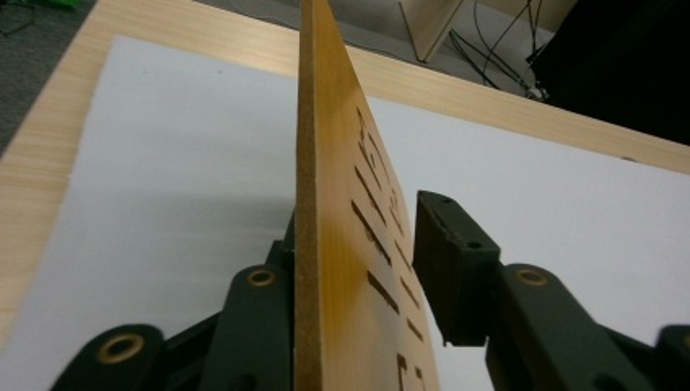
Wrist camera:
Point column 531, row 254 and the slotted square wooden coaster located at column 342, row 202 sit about 0.205 m from each other.
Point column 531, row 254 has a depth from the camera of 0.235 m.
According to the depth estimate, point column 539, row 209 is 0.266 m from the camera.
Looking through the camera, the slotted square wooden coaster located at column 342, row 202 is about 0.079 m away.
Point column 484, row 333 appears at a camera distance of 0.080 m.
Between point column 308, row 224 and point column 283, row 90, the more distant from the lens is point column 283, row 90.
